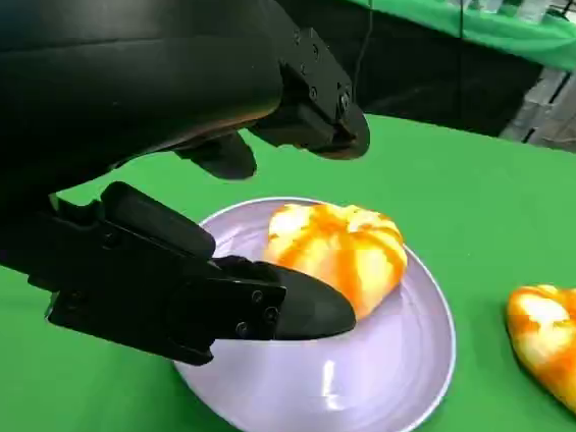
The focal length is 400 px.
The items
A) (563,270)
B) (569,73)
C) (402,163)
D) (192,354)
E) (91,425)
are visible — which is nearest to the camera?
(192,354)

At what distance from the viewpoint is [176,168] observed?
1.247 feet

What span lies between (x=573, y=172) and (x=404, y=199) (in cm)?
26.9

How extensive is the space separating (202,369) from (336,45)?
0.701m

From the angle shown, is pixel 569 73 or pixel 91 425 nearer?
pixel 91 425

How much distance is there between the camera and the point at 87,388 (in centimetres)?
22.3

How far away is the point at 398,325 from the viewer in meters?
0.284

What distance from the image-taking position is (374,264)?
0.867ft

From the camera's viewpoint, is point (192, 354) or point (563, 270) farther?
point (563, 270)

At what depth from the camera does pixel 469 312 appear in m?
0.307

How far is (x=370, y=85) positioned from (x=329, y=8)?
0.168m

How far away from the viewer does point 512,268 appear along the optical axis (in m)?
0.352

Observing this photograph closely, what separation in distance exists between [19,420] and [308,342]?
0.540ft

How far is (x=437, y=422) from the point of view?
24.1 centimetres

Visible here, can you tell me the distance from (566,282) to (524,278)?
41 mm

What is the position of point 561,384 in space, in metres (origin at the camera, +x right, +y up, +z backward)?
(0.176, -0.109, -0.254)

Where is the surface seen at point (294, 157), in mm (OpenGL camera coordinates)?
(6, 62, -427)

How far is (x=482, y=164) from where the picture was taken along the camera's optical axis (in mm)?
481

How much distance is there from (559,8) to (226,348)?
1.029m

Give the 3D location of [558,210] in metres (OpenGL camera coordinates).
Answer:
(0.295, 0.006, -0.433)

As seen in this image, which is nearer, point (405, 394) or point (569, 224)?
point (405, 394)

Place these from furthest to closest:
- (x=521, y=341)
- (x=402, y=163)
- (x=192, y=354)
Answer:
1. (x=402, y=163)
2. (x=521, y=341)
3. (x=192, y=354)

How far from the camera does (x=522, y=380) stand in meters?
0.271
